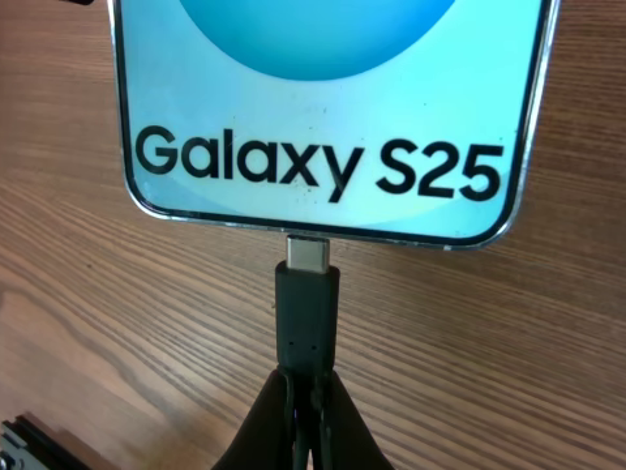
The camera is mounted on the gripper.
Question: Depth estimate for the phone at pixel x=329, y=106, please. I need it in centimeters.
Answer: Roughly 6.8 cm.

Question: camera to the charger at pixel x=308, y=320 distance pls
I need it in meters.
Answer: Roughly 0.084 m.

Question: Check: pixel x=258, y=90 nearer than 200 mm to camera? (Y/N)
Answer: Y.

